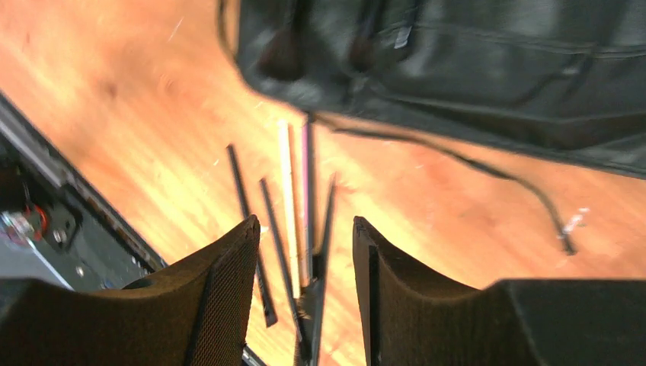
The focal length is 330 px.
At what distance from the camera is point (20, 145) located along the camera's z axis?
41.1 cm

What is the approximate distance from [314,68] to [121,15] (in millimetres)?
209

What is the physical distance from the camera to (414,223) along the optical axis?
0.25 m

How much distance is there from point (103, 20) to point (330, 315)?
1.174 ft

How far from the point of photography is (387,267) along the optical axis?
0.09m

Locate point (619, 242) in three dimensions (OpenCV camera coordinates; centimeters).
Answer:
(19.1, 3.9, 20.7)

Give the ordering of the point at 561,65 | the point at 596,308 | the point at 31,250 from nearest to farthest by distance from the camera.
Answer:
the point at 596,308 < the point at 561,65 < the point at 31,250

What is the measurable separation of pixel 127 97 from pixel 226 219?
16.1cm

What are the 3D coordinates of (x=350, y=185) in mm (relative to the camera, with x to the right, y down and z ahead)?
(25, 4, 263)

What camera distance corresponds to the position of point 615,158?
0.638 ft

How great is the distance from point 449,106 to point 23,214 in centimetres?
51.6

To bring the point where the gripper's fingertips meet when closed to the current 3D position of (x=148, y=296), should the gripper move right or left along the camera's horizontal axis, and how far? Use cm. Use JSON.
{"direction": "left", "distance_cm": 2.4}

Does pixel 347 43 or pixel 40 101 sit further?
pixel 40 101

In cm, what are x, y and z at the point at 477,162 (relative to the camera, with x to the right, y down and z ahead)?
(10.9, -1.3, 22.6)

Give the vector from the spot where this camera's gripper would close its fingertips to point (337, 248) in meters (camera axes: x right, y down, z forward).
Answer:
(0.021, 0.038, 0.131)

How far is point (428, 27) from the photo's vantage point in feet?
0.71

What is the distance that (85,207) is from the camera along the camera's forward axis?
0.39 metres

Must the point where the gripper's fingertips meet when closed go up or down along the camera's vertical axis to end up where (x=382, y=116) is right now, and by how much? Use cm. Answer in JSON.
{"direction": "up", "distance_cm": 6.6}

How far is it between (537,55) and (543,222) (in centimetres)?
10.8

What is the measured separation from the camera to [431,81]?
8.66 inches

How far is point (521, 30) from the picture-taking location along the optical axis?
199 mm

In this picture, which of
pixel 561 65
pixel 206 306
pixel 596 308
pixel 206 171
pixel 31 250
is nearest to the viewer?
pixel 596 308

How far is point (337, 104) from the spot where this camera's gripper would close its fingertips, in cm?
12.4

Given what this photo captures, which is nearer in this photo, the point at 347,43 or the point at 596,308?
the point at 596,308

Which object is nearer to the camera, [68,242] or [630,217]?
[630,217]

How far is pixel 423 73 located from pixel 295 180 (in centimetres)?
13.0

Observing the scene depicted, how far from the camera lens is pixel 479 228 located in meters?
0.23
